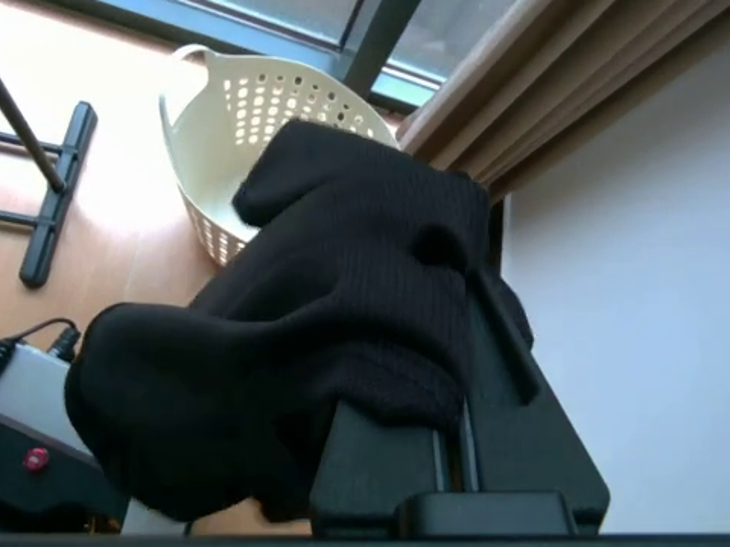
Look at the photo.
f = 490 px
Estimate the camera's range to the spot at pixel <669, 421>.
0.826 m

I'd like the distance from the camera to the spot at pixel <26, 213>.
1.071 m

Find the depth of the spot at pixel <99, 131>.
1.156 m

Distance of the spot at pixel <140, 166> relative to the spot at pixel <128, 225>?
0.147 m

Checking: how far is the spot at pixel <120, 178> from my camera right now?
1.140 m

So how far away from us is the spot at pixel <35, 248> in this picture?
1.029 m

